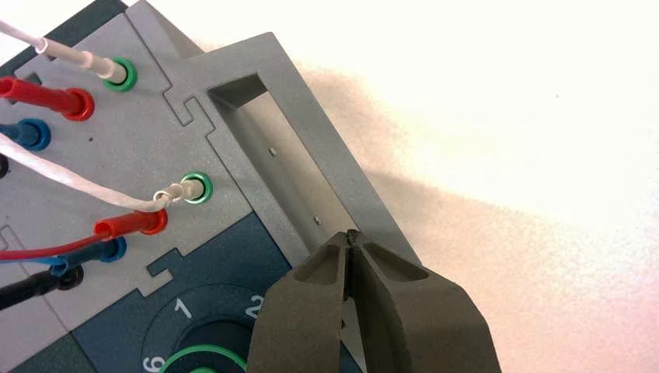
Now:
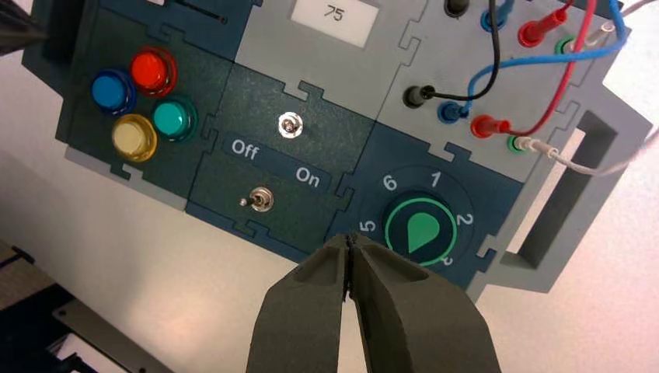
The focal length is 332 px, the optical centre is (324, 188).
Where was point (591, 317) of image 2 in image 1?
out of view
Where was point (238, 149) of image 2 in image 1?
out of view
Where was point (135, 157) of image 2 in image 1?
out of view
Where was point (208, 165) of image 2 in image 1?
out of view
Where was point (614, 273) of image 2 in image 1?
out of view
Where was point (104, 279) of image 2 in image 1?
out of view
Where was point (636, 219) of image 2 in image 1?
hidden
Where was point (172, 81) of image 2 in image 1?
out of view
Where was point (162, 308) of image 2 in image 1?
out of view
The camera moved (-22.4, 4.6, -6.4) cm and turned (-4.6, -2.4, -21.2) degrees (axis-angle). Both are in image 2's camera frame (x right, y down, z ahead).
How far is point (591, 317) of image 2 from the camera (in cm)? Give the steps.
Same point in image 1: out of view, so can't triangulate
Estimated depth ≈ 28.9 cm
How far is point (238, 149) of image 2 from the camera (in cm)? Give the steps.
Same point in image 1: out of view, so can't triangulate
Estimated depth ≈ 22.1 cm
